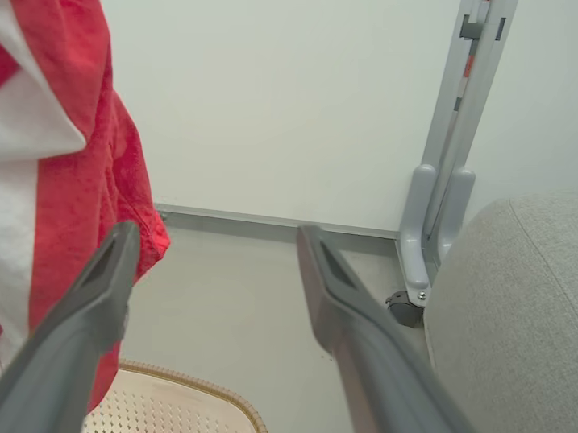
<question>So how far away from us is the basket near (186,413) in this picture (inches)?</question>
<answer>18.5 in.</answer>
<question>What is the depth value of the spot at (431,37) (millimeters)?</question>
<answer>690 mm.</answer>
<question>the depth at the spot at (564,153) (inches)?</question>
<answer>30.2 in.</answer>
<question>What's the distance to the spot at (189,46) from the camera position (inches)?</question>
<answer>28.1 in.</answer>
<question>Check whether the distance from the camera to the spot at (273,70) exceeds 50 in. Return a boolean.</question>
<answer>False</answer>
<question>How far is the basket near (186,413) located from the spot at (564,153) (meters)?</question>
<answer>0.740 m.</answer>
